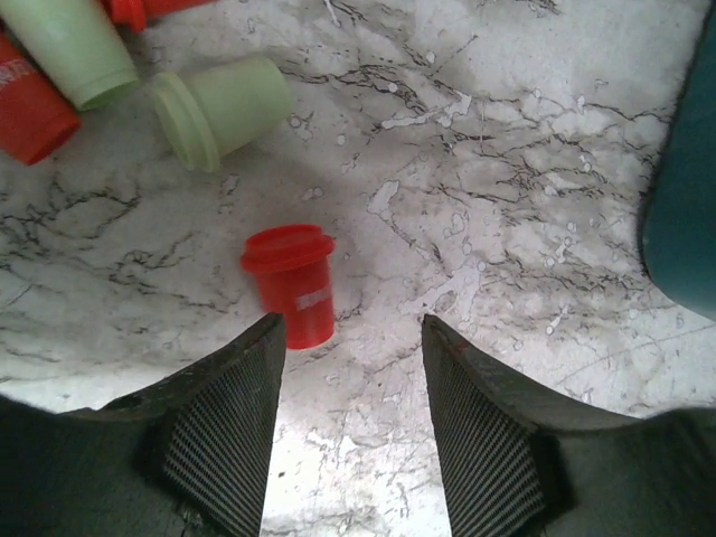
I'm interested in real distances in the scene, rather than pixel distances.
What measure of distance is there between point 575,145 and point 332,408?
0.589 ft

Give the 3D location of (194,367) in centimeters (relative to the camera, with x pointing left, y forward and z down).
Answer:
(3.7, 9.9, 2.2)

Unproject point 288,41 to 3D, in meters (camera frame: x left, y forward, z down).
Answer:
(0.029, 0.181, -0.095)

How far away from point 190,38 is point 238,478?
0.526ft

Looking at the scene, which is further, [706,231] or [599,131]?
[599,131]

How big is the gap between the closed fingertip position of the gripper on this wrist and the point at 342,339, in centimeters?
5.0

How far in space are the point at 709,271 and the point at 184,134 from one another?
0.230 m

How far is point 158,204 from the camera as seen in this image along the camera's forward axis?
0.172 meters

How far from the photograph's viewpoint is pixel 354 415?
7.95 inches

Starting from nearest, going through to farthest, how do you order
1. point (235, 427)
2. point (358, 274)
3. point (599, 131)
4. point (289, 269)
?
point (235, 427)
point (289, 269)
point (358, 274)
point (599, 131)

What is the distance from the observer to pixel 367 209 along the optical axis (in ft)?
0.644

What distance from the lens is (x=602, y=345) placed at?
240 mm

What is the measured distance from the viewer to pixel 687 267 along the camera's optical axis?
21.1 cm

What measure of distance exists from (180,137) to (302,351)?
0.328ft

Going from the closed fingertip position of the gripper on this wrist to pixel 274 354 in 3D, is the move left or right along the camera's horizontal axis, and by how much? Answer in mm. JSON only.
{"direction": "left", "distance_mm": 19}

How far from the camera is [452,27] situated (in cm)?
20.1

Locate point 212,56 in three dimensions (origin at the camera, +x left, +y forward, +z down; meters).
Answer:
(0.058, 0.173, -0.085)

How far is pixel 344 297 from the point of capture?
196 millimetres

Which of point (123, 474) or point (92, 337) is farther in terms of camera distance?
point (92, 337)

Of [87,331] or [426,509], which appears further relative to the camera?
[426,509]

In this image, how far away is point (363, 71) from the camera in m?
0.191

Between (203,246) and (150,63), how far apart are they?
0.073 m

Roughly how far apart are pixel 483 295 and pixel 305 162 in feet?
0.350

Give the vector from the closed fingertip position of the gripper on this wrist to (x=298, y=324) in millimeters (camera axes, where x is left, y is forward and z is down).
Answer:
(16, 18, 3)

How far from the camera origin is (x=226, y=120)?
14.9 centimetres

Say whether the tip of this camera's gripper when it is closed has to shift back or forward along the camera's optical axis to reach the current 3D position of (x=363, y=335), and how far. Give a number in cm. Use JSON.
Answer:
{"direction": "forward", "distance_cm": 5.0}

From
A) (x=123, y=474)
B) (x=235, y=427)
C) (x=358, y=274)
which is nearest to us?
(x=123, y=474)
